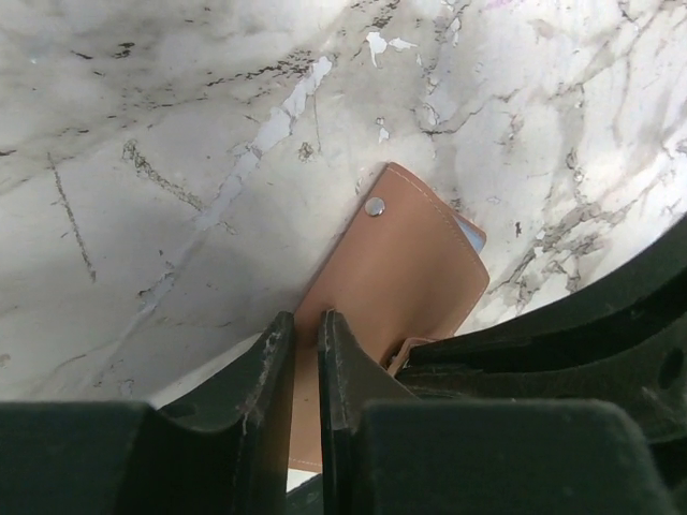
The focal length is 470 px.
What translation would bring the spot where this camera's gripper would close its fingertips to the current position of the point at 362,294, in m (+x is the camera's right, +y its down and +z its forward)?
(0.017, -0.008, 0.008)

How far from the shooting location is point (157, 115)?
107 millimetres

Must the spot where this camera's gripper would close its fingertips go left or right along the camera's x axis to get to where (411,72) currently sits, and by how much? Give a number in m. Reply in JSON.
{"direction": "right", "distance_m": 0.032}

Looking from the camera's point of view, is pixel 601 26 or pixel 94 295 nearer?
pixel 94 295

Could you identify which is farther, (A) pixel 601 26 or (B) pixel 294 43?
(A) pixel 601 26

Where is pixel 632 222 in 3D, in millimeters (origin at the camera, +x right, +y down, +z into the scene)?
(204, -25, 330)

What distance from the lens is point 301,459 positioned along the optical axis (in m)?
0.17

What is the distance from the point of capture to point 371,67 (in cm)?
13.9

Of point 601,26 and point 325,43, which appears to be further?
point 601,26

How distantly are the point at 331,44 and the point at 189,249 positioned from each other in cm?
6.8

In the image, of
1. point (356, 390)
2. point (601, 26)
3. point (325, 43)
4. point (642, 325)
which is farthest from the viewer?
point (601, 26)

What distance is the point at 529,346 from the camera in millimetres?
132

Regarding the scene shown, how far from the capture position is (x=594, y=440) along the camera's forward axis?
33 mm

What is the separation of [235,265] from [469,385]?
78 mm

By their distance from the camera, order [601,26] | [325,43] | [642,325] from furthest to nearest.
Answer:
1. [601,26]
2. [325,43]
3. [642,325]

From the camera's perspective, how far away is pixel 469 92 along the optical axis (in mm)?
171

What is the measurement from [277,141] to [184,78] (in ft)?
0.10

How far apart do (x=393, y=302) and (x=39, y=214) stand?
111mm

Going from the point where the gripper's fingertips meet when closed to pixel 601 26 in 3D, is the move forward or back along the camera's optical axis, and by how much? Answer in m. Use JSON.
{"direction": "forward", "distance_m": 0.060}

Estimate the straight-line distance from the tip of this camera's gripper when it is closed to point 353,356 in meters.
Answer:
0.05

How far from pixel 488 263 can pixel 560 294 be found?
101 mm

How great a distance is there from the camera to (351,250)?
0.506 feet

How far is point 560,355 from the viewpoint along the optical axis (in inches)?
5.01

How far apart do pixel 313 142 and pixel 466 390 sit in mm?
87

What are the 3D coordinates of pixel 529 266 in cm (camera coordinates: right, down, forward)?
(10.2, 0.5, 25.6)

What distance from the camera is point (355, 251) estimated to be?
0.15 meters

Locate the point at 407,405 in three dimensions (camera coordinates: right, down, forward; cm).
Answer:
(0.5, 1.1, 3.4)
